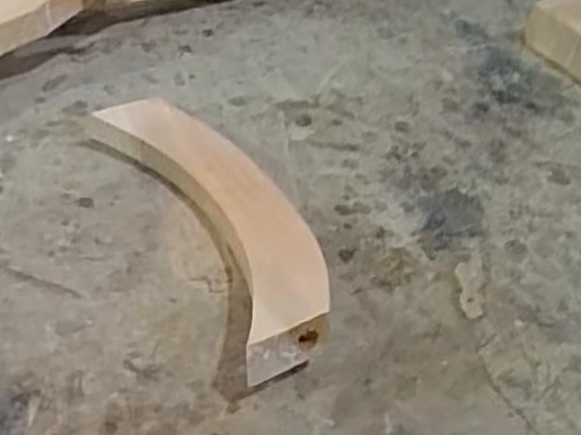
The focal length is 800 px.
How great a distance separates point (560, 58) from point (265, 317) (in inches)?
20.83

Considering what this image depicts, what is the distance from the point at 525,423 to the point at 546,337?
0.262 feet

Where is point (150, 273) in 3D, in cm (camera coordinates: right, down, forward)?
(-10.5, 4.2, 59.5)

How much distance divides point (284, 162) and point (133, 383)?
10.22 inches

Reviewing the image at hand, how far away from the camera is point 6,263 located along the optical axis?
0.59 meters

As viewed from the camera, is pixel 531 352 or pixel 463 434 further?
pixel 531 352

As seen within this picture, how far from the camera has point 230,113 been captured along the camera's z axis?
74.8 centimetres

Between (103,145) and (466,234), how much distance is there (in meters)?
0.32

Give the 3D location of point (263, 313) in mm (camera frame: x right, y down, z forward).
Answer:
(-18, 63, 516)

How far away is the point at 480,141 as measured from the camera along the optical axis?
756mm

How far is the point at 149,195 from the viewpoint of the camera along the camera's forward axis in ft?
2.17

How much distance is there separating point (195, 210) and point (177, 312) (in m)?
0.11

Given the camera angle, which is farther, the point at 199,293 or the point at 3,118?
the point at 3,118

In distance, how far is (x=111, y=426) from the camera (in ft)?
1.63

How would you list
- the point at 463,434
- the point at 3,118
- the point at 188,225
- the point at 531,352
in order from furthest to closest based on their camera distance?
the point at 3,118
the point at 188,225
the point at 531,352
the point at 463,434

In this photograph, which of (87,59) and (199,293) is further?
(87,59)

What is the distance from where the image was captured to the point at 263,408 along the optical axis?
0.52m

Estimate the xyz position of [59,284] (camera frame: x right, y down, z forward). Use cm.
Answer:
(-16.9, 4.9, 57.9)

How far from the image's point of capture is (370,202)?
26.67 inches

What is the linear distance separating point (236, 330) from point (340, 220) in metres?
0.15

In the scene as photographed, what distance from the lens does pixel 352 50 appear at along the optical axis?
85.5cm

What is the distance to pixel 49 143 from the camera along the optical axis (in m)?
0.70

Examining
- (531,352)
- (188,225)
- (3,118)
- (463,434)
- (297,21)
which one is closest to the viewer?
(463,434)
